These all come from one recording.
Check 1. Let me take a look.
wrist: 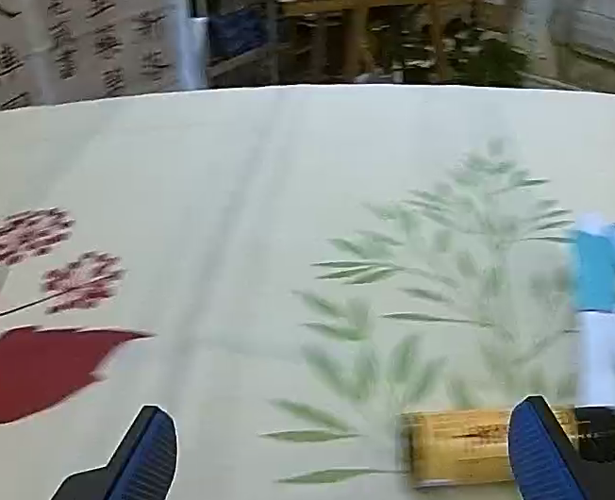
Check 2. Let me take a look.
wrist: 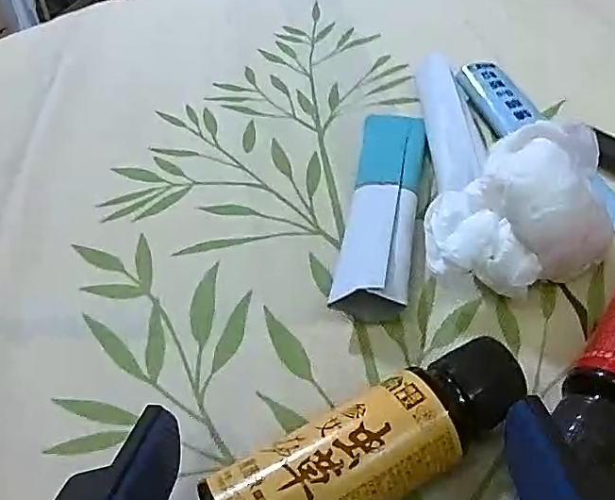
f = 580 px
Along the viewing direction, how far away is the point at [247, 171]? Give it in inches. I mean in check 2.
8
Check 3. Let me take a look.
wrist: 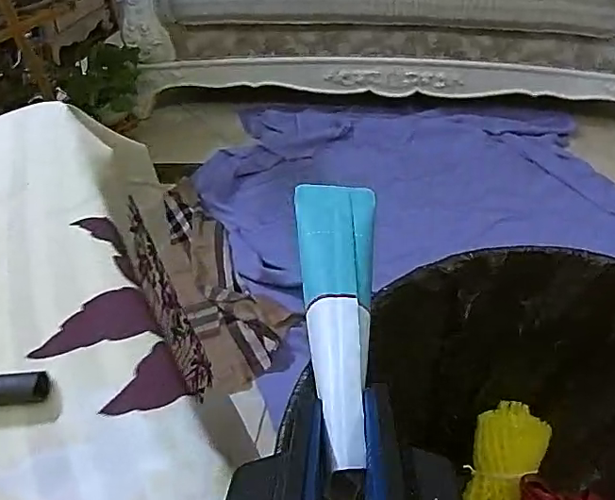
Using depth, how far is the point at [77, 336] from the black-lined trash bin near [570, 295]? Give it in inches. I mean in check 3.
11
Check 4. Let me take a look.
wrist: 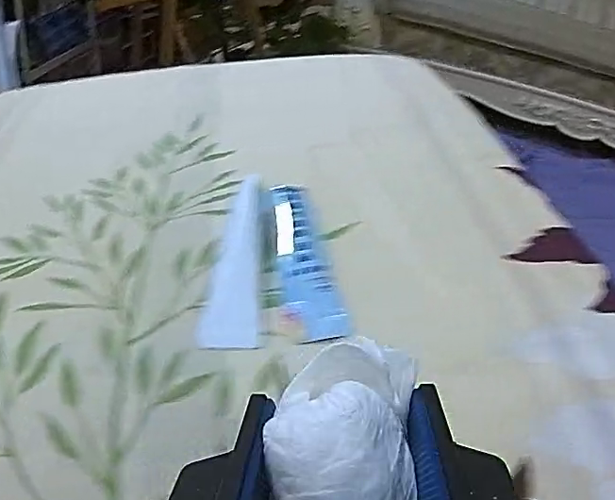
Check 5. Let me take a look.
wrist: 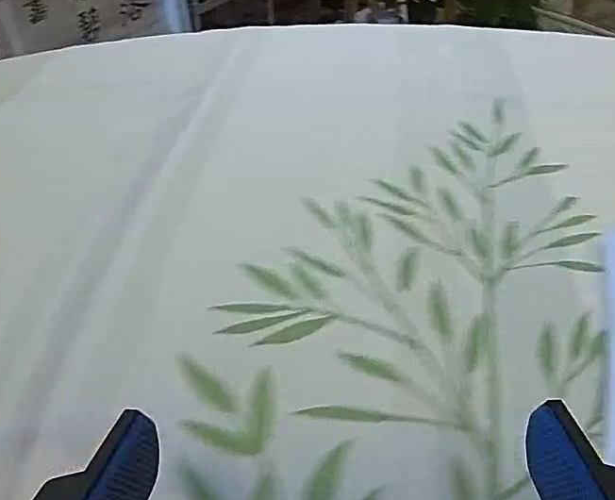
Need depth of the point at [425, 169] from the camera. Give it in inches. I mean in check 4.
12
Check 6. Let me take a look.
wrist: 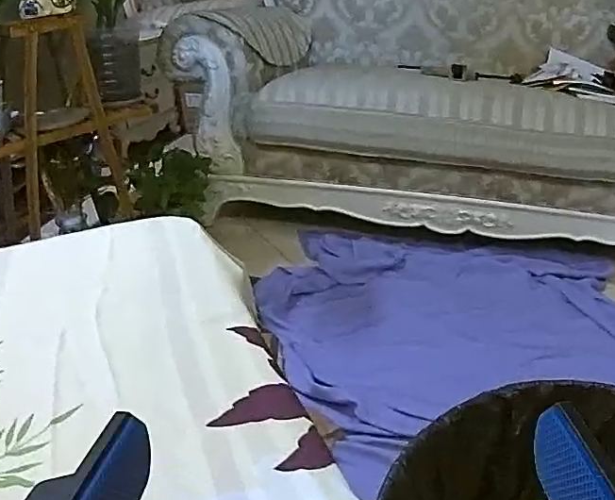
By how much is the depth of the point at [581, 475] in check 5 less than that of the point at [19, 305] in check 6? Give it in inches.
11
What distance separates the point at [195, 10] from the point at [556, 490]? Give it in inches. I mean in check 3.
61
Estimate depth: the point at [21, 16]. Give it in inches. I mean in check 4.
49
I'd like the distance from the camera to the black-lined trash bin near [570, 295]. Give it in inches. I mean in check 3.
13
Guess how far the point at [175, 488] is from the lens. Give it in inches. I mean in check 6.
9
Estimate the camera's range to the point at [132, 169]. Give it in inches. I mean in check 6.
64
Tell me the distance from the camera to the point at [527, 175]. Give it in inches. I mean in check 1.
13
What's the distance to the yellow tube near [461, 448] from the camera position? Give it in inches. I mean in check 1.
6
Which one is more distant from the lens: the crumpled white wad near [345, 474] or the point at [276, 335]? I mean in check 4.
point at [276, 335]
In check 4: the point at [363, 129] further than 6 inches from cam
yes
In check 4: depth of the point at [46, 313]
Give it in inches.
9
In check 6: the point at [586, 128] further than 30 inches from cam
yes
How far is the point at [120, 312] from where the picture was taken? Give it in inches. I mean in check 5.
7
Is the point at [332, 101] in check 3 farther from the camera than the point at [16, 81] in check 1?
yes
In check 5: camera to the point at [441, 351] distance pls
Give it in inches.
6
